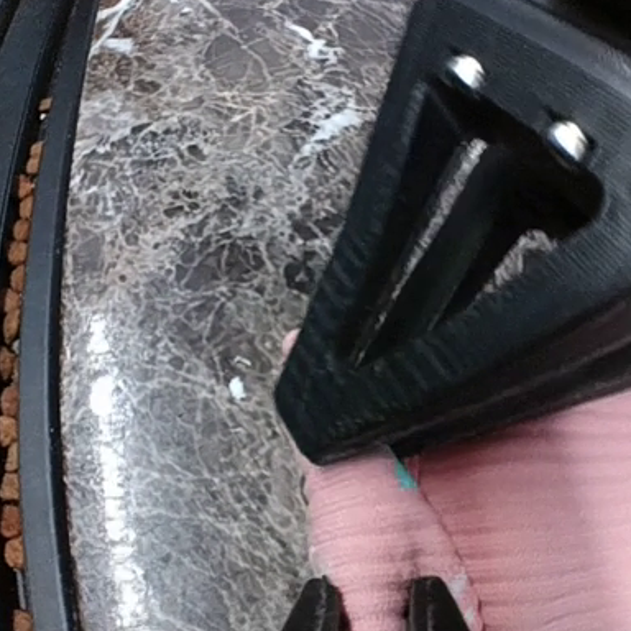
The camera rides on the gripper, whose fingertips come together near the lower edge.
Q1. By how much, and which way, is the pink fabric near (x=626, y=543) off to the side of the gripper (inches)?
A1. Right 2.2 inches

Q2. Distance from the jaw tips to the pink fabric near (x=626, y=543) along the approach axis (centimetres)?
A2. Roughly 1.4 centimetres

